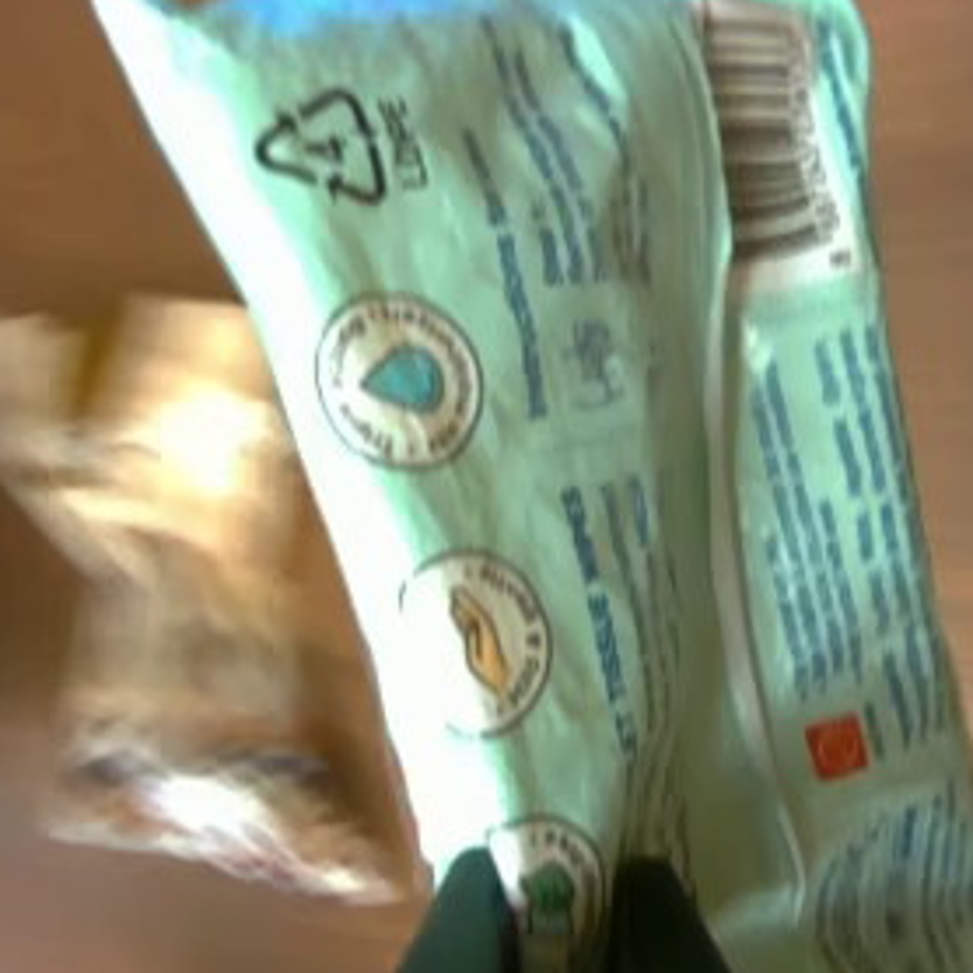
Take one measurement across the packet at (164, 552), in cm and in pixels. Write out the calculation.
Real span ≈ 20.1 cm
Endpoints: (119, 327), (229, 868)
Apparent span = √((229 − 119)² + (868 − 327)²) = 552 px
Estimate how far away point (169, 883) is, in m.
0.52
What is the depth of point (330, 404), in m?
0.08
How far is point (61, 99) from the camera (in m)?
0.41
